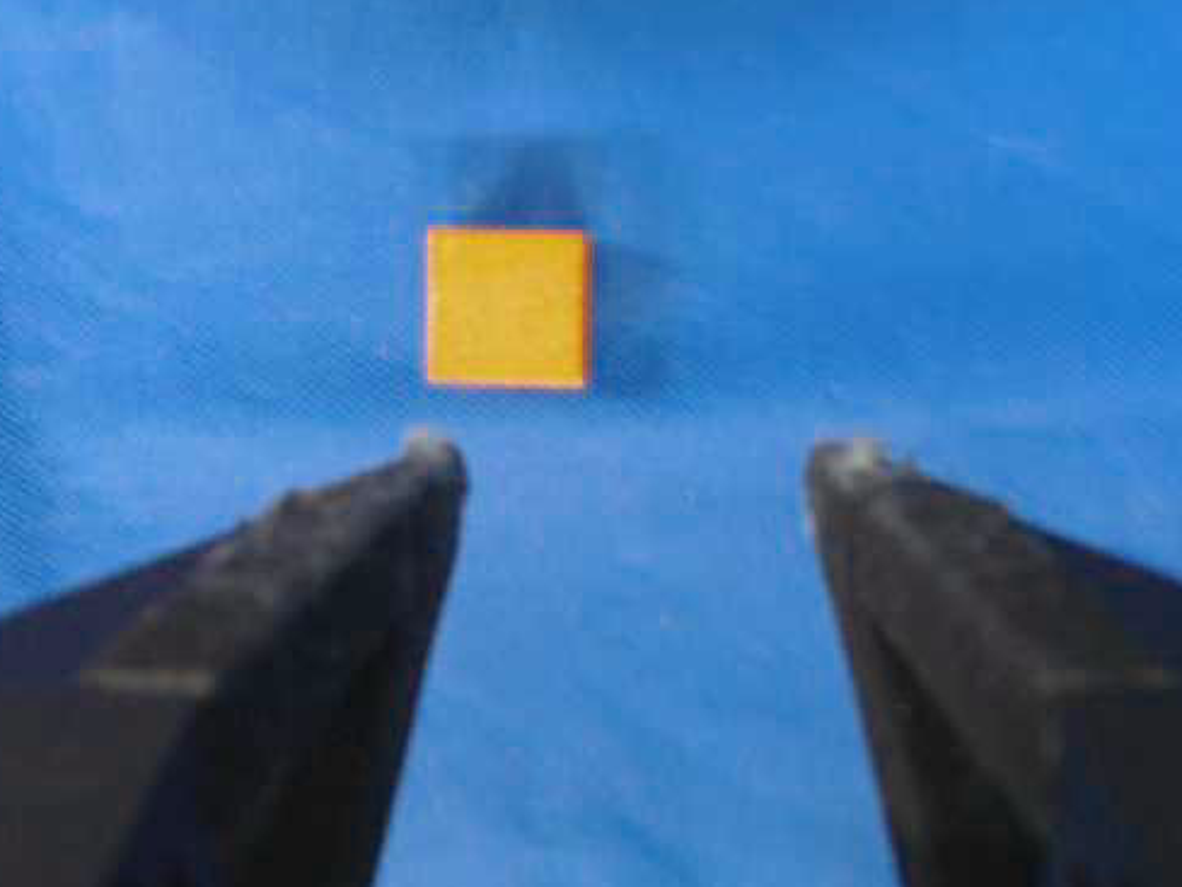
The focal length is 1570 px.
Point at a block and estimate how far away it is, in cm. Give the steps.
Position in the image: (506, 325)
Edges: (429, 308), (588, 308)
Size in pixels = 588 - 429 = 159 px
Physical size ≈ 2.6 cm
Depth = focal length · physical size / size in pixels = 1570 · 2.6 / 159 = 25.7 cm
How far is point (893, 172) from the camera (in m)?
0.277
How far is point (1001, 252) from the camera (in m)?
0.278
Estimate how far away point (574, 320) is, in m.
0.254
